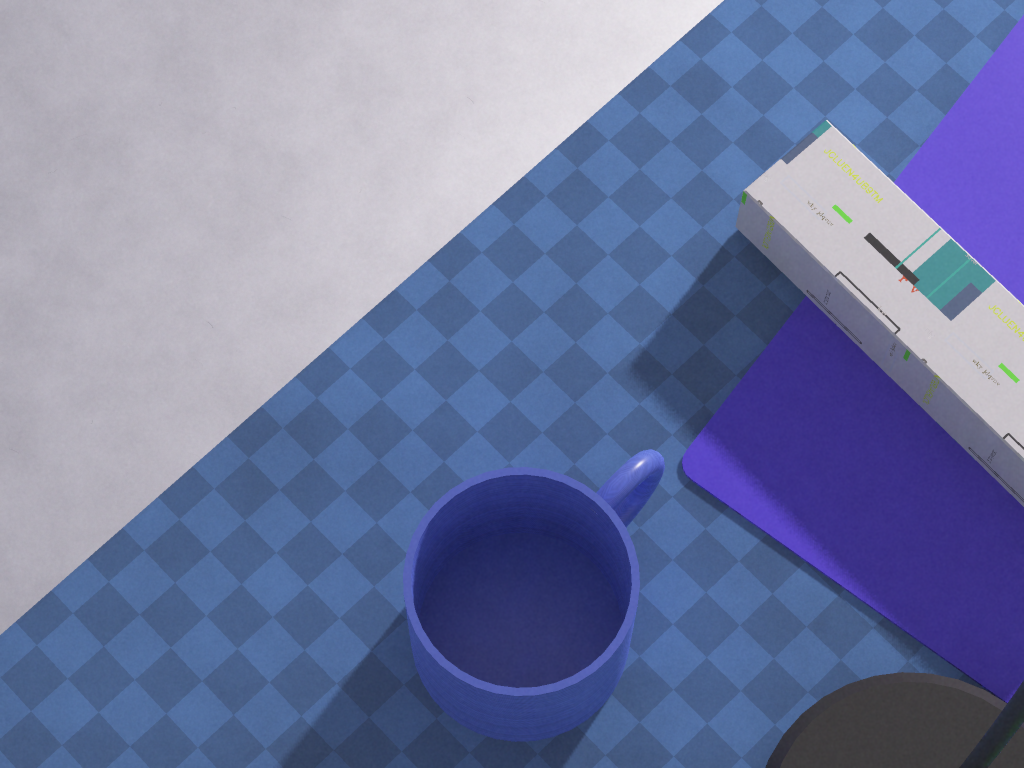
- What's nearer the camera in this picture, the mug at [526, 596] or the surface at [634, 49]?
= mug at [526, 596]
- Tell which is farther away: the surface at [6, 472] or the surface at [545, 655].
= surface at [6, 472]
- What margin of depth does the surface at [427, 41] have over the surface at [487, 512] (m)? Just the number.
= 1.1
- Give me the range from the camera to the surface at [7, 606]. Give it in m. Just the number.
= 1.9
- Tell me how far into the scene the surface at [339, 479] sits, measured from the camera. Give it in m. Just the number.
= 1.0
